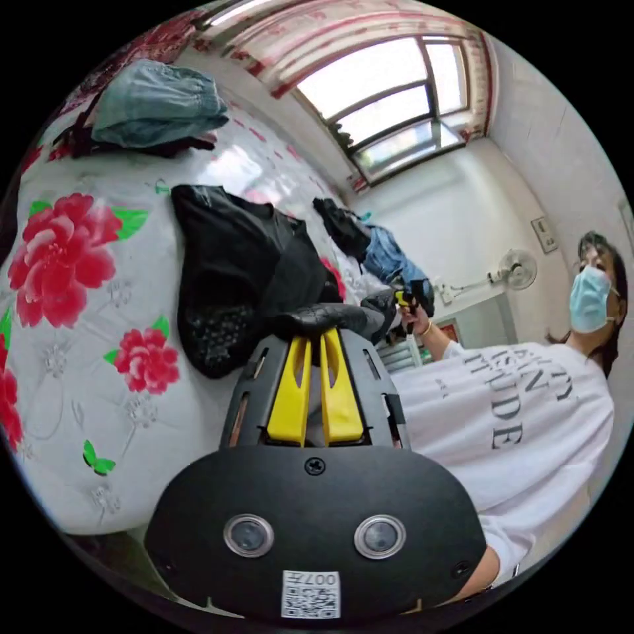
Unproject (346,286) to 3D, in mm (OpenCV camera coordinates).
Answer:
(116, -156, 806)

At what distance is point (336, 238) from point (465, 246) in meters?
1.702

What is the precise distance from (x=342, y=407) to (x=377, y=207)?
265.1cm

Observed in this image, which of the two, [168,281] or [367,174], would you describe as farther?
[367,174]

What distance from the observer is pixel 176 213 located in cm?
23.0

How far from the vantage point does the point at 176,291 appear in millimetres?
212

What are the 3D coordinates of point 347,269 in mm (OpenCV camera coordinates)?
(133, -258, 887)

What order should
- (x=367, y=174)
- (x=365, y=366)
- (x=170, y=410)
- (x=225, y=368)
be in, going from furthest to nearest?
(x=367, y=174), (x=225, y=368), (x=170, y=410), (x=365, y=366)

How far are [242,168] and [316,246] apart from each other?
410 mm

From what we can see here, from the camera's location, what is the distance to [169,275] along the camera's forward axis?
0.206m

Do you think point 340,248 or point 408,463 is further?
point 340,248

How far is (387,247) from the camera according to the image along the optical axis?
1023 millimetres

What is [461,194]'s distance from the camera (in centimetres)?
138.4

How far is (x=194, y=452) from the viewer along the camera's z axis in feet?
0.492

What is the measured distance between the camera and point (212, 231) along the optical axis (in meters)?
0.262

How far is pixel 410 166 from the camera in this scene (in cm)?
157.1

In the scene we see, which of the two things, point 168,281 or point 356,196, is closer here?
point 168,281

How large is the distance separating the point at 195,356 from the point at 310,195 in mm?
1149

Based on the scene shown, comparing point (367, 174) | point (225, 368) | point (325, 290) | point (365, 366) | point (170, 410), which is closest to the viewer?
point (365, 366)

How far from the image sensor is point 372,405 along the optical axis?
0.229 ft

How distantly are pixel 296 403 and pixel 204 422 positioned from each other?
0.627 feet

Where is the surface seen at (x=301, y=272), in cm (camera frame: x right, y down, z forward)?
(-4.9, -13.1, 47.7)

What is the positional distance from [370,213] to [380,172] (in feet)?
1.967
